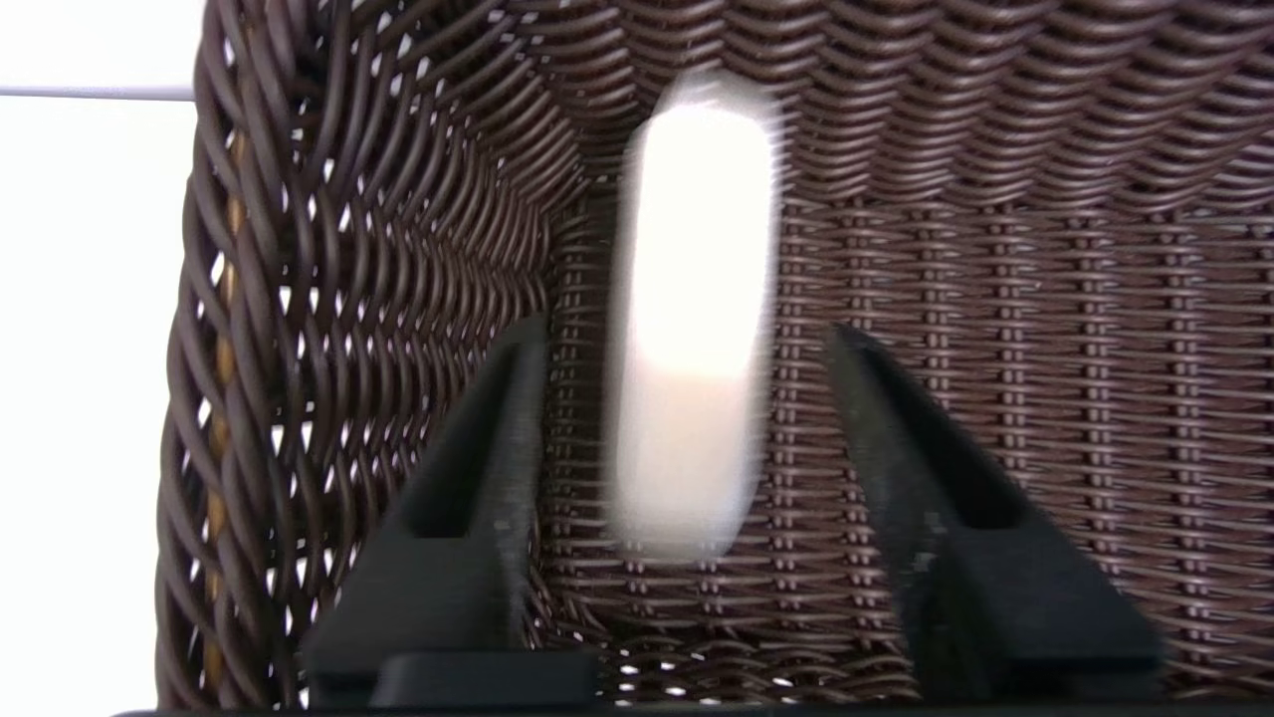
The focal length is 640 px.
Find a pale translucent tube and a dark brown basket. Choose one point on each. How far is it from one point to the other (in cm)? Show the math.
Pale translucent tube: pixel (688, 521), depth ≈ 17.0 cm
Dark brown basket: pixel (1028, 170), depth ≈ 16.8 cm
Gap in the image plane ≈ 12.9 cm
Depth gap = 17.0 − 16.8 = 0.2 cm
Total distance = √(gap in the image plane² + depth gap²) = √(12.9² + 0.2²) = 12.9 cm
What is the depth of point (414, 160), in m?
0.132
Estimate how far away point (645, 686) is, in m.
0.167
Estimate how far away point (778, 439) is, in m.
0.188
